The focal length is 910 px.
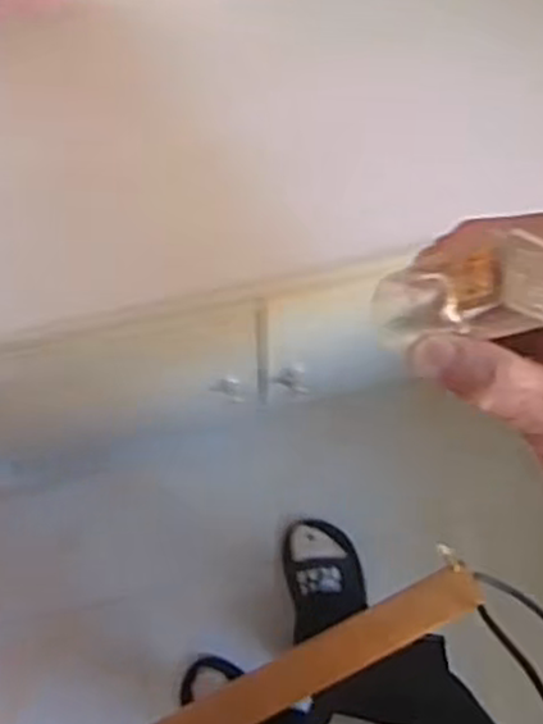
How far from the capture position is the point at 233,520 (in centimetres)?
132.0

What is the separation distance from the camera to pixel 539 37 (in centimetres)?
55.8

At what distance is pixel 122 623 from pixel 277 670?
779 mm

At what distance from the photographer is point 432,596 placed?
1.821 feet

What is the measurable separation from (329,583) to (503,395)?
1.022m

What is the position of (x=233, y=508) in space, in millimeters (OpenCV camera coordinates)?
(-54, 213, 1320)

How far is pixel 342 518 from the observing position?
1340 mm

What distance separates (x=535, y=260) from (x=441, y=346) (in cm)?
4.5

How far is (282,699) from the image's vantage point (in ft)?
1.764

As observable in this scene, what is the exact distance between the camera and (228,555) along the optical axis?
1316mm

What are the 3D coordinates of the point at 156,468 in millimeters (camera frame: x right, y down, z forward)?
(-160, 151, 1284)

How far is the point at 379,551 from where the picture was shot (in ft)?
4.371

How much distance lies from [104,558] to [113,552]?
1.5 centimetres

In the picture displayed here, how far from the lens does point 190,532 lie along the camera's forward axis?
51.12 inches

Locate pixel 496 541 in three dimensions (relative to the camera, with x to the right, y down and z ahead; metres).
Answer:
(0.323, 0.259, 1.295)

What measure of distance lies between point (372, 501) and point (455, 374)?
102.4 centimetres

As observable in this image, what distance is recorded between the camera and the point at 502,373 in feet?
1.069
